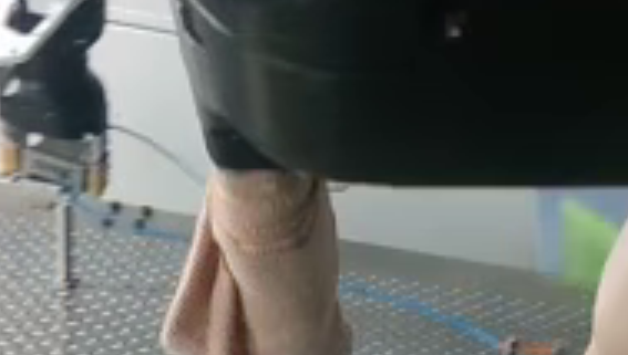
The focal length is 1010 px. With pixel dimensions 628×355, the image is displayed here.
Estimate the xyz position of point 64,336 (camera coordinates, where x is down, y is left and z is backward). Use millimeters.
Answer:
(123, 191, -792)

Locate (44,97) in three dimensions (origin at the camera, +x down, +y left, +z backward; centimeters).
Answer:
(-5.3, 18.3, -72.7)

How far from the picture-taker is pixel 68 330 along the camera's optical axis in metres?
0.802

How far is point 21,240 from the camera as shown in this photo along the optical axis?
0.916 m

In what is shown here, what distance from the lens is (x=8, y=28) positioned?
642 millimetres

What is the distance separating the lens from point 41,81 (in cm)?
71.9

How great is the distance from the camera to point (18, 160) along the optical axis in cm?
76.8

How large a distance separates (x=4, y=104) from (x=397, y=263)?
1.285 feet

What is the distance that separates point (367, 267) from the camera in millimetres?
952

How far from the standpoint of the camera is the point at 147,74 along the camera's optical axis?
1440mm

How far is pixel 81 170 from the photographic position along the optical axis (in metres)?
0.764

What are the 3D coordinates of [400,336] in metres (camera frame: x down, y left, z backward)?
(0.135, -0.073, -0.848)

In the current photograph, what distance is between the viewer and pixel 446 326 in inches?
34.30
